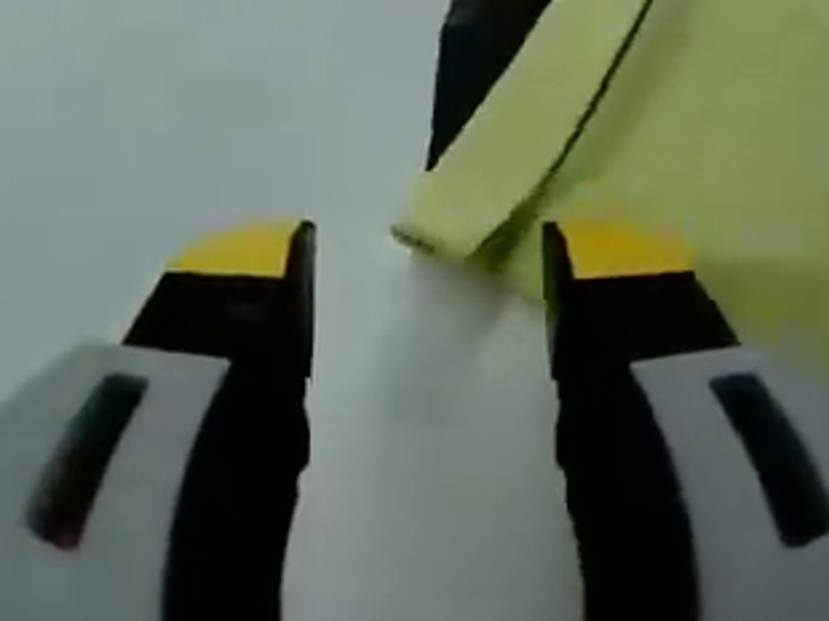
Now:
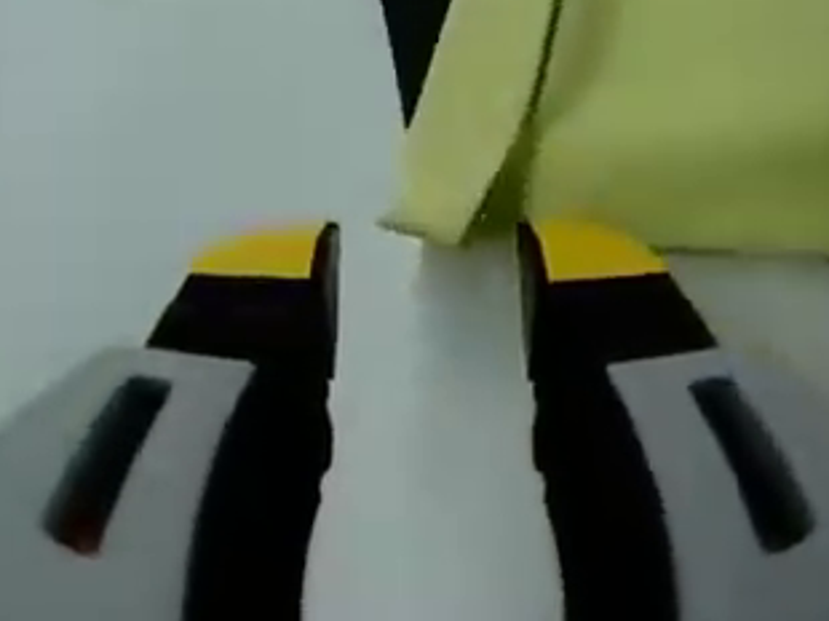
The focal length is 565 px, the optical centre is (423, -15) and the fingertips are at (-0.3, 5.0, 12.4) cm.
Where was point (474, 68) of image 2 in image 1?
[506, 131]
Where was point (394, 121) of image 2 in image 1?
[417, 152]
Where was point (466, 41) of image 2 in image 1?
[506, 109]
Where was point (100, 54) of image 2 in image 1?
out of view
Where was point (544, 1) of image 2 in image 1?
[579, 98]
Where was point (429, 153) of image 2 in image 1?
[446, 186]
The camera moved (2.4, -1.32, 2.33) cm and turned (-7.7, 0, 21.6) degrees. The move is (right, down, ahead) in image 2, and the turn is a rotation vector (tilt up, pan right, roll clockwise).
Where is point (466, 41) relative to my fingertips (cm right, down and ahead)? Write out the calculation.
In image 1: (506, 109)
Lens distortion: small
With the camera's turn undone = (506, 109) rotated by (7.7, 0, -21.6) degrees = (530, -5)
Shift in x = 530 − 466 = 64 px
Pixels from centre = 530 − 423 = 107 px
Depth = (focal length × move right − pixels from centre × move ahead) / shift = (565 × 2.4 − 107 × 2.33) / 64 = (1356 − 249.31) / 64 = 1106.69 / 64 = 17.3 cm
Right of the camera = (x − centre x) × depth / focal length = (466 − 423) × 17.3 / 565 = 1.3 cm
Down from the camera = (y − centre y) × depth / focal length = (41 − (-15)) × 17.3 / 565 = 1.7 cm
Offset = (right, down, depth) − fingertips = (1.3, 1.7, 17.3) − (-0.3, 5.0, 12.4) = (1.6, -3.3, 4.9) cm
Would closing now pinch that exact spot? no
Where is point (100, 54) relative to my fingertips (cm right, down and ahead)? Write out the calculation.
In image 1: out of view, so can't triangulate
Depth by eye ≈ 27.2 cm
Right of the camera ≈ -17.8 cm
Down from the camera ≈ 3.8 cm
Offset = (right, down, depth) − fingertips = (-17.8, 3.8, 27.2) − (-0.3, 5.0, 12.4) = (-17.5, -1.2, 14.8) cm
Would closing now pinch that exact spot? no
